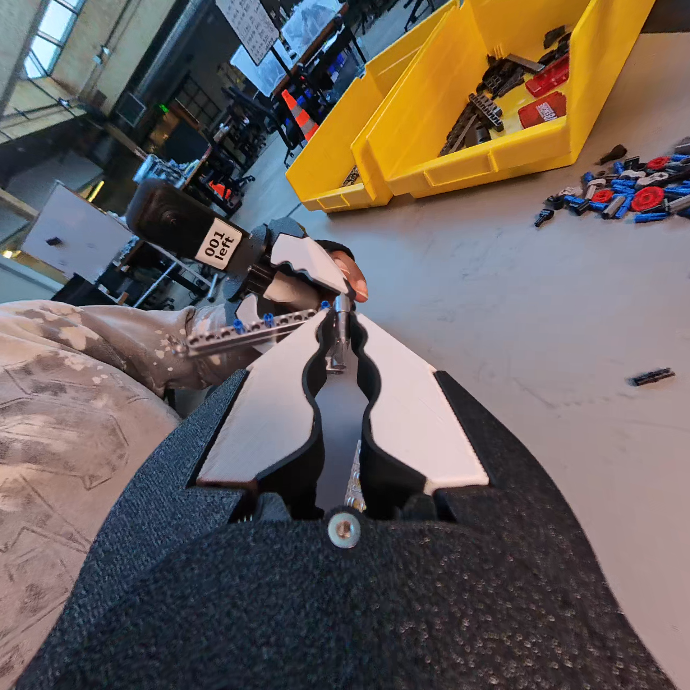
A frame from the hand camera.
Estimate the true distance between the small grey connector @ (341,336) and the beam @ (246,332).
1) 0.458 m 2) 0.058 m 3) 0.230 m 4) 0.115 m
2
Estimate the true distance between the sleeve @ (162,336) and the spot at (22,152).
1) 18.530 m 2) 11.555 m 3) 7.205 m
3
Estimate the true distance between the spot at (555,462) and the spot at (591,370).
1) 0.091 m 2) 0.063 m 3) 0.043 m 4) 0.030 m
2
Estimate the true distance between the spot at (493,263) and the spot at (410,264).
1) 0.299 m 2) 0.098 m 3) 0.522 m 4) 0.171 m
2
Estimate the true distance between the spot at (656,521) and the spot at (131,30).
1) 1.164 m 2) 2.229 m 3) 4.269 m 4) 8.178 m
4
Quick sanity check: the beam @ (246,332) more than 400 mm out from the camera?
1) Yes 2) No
2
